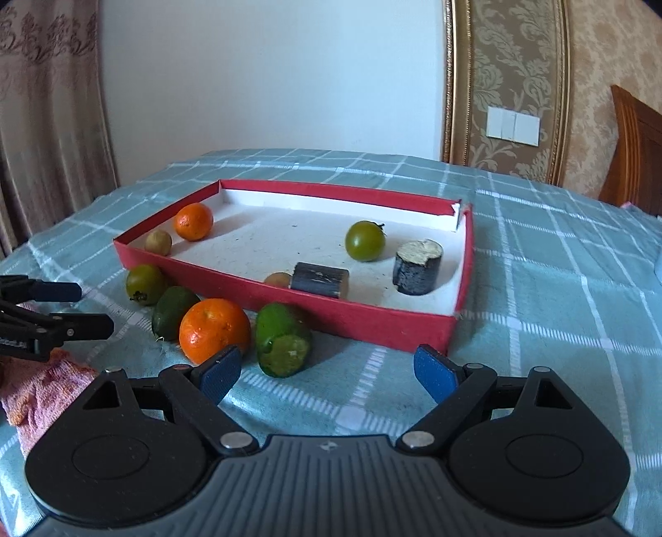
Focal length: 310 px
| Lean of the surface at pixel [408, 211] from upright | 20 deg |
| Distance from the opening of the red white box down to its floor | 32 mm |
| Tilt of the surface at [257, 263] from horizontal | 0 deg |
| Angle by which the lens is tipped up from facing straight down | 57 deg |
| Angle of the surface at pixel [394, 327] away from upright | 5 deg |
